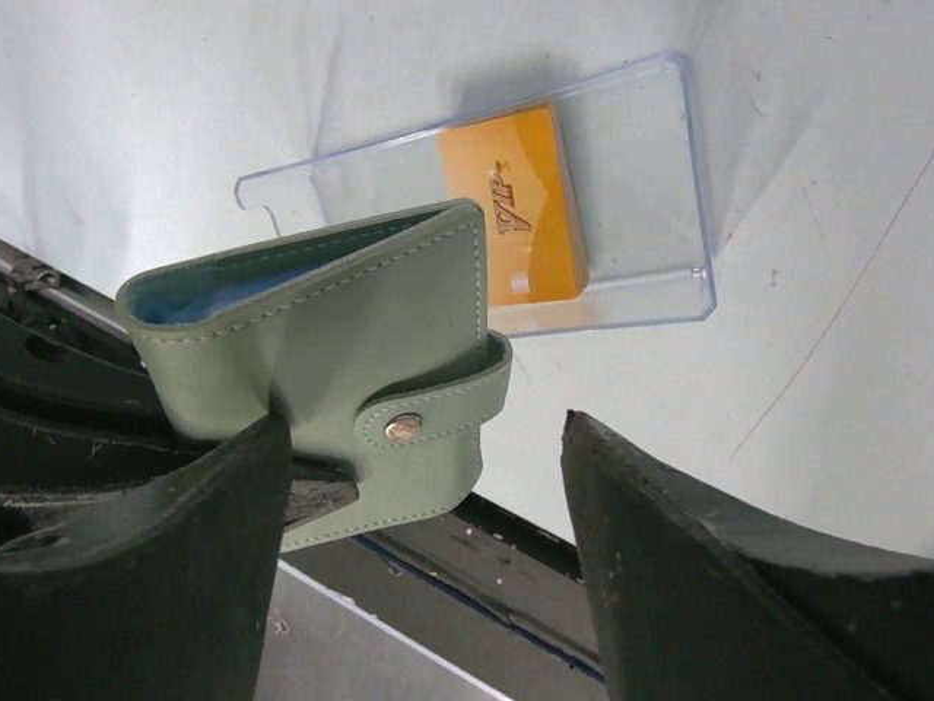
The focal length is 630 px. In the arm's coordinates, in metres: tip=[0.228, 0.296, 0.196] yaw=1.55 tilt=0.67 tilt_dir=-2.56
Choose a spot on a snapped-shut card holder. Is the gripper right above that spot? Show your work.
Snapped-shut card holder: at (317, 327)
Spot straight below the gripper: (436, 414)
Error right in the image: about -0.014 m
Error up in the image: about 0.030 m
Image right, in the arm's axes = (cos(yaw), sin(yaw)) = (cos(1.55), sin(1.55)) = (0.021, 1.000)
Image up, in the arm's axes = (-sin(yaw), cos(yaw)) = (-1.000, 0.021)
Move = error right * image right + error up * image up = -0.014 * (0.021, 1.000) + 0.030 * (-1.000, 0.021) = (-0.030, -0.013) m
Goal = tip + move = (0.228, 0.296) + (-0.030, -0.013) = (0.198, 0.283) m
Length of the move = sqrt((-0.030)^2 + (-0.013)^2) = 0.033 m
Lined up (within 0.02 m)? 0.033 >= 0.02, so no
